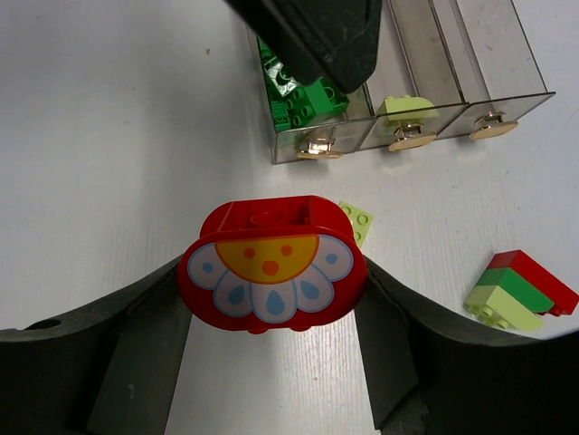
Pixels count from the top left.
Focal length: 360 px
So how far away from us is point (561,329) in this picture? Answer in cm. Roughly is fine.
approximately 32 centimeters
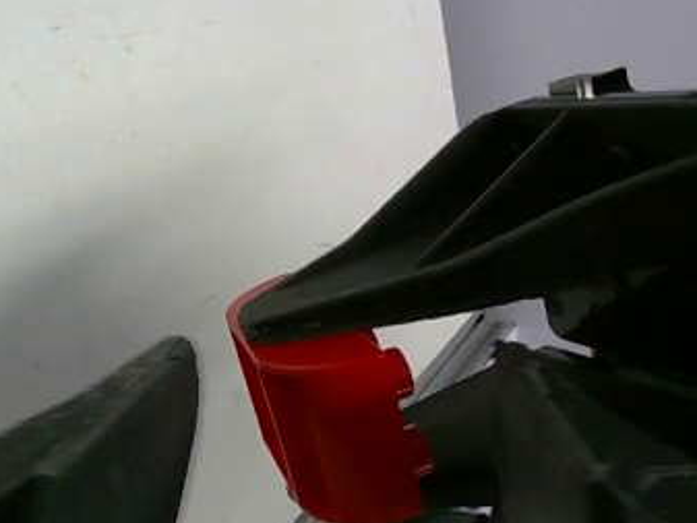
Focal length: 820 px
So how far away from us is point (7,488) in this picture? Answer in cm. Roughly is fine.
approximately 8 centimeters
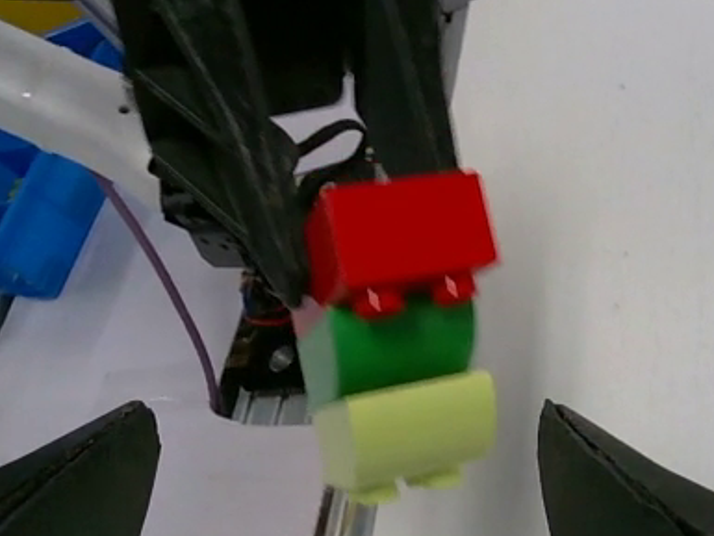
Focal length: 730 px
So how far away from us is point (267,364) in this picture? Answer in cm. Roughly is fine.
approximately 52 centimeters
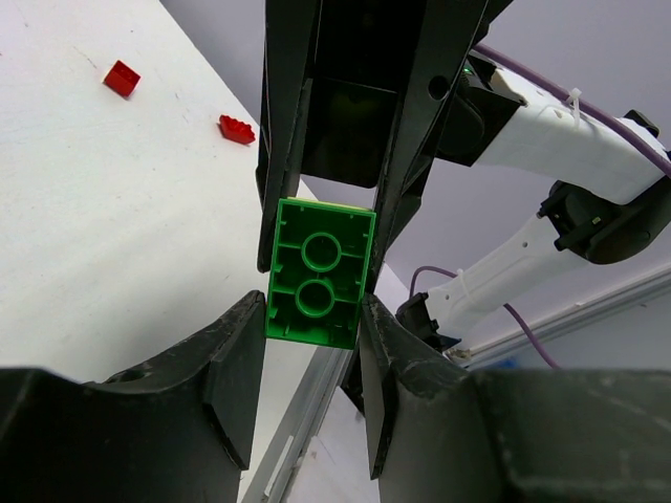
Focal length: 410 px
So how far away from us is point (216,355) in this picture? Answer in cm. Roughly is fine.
approximately 9 centimeters
